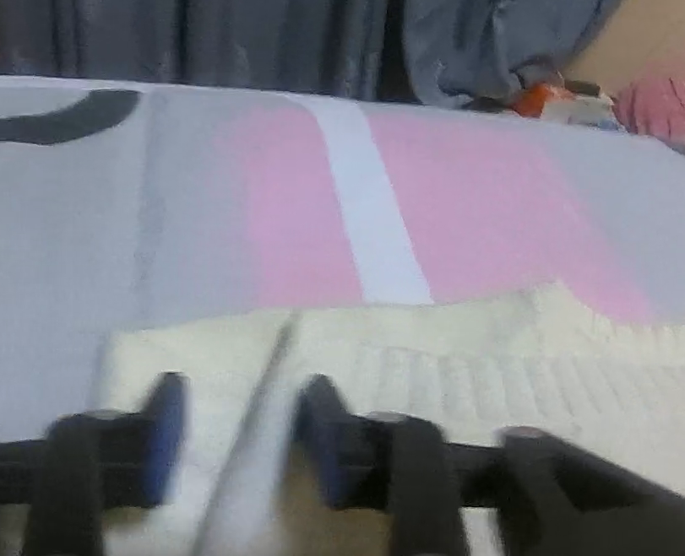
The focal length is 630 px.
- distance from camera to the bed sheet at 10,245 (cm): 20.1
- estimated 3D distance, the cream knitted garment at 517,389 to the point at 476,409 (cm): 1.7
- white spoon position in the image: no white spoon in this image
